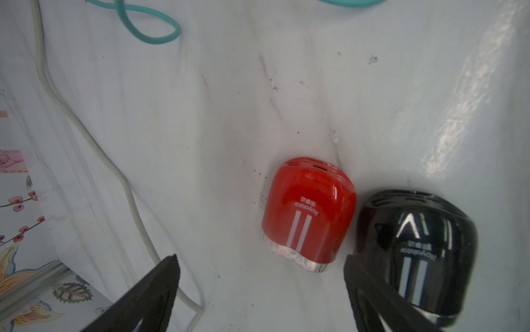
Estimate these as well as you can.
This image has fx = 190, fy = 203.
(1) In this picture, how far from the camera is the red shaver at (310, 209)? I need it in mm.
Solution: 115 mm
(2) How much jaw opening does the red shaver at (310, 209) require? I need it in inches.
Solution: 2.2 in
